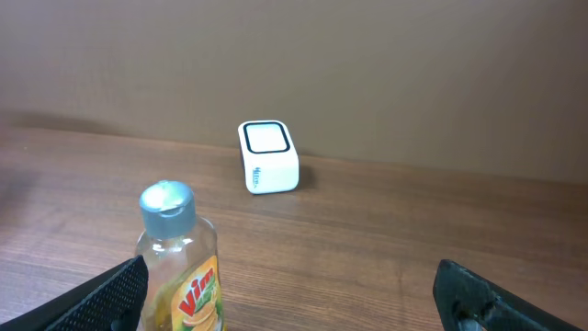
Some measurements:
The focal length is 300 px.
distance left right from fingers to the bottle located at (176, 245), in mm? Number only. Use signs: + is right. -72
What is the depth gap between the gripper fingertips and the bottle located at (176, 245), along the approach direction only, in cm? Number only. 7.6
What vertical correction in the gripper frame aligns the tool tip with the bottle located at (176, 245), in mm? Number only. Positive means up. -52
